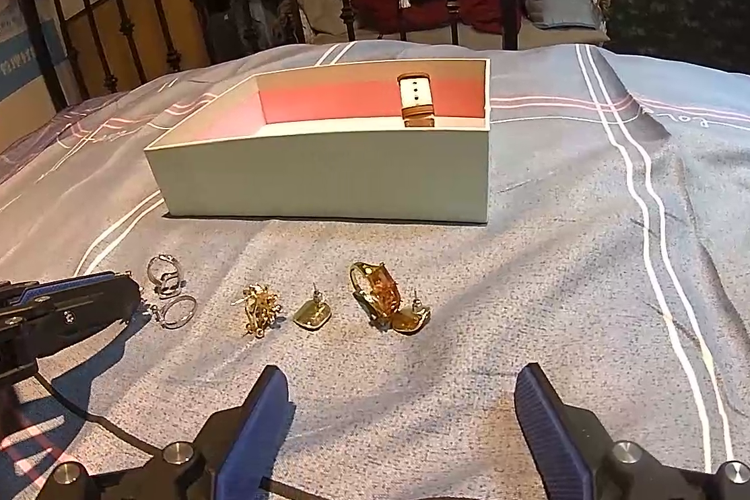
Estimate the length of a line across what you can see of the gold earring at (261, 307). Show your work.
True span ≈ 2.0 cm
Opposite edges: (260, 283), (264, 334)
Apparent span = √((264 - 260)² + (334 - 283)²) = 51 px
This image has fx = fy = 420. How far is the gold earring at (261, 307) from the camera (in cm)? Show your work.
Distance = focal length × true span / apparent span = 420 × 2.0 / 51 = 16.5 cm
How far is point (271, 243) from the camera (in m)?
0.199
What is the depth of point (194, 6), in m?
0.734
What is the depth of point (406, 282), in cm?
16.8
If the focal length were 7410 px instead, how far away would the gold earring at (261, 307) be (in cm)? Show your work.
Distance = focal length × true span / apparent span = 7410 × 2.0 / 51 = 290.6 cm
